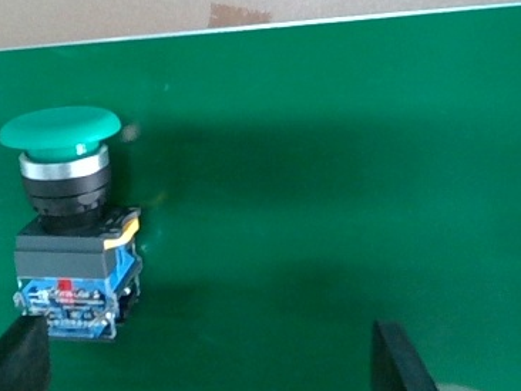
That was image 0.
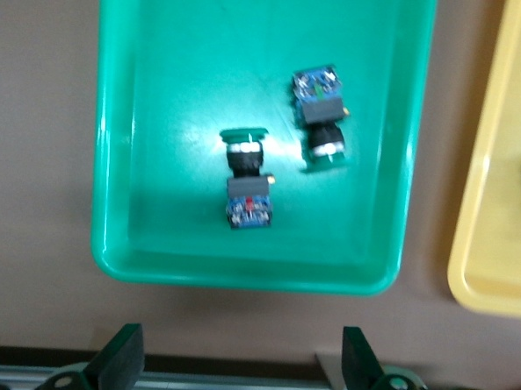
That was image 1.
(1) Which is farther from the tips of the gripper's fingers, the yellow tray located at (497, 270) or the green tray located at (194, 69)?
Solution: The yellow tray.
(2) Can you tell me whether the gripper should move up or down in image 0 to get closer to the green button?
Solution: Up.
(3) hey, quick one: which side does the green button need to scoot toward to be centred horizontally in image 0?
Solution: Right.
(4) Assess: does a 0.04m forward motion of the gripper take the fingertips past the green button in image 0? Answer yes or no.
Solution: Yes.
